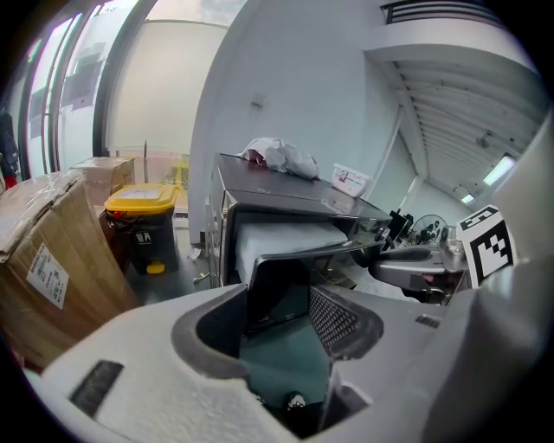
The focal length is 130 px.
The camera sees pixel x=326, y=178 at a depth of 132 cm.
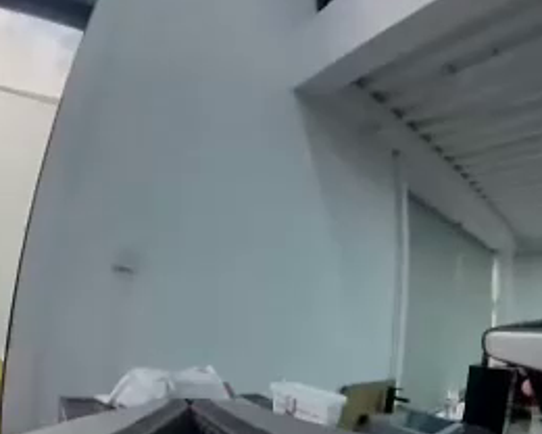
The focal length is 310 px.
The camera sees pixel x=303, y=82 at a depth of 183 cm.
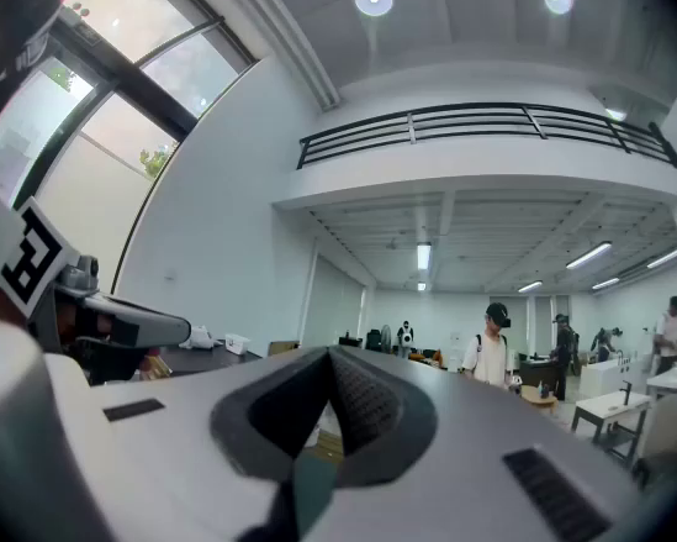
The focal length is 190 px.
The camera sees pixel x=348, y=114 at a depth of 245 cm.
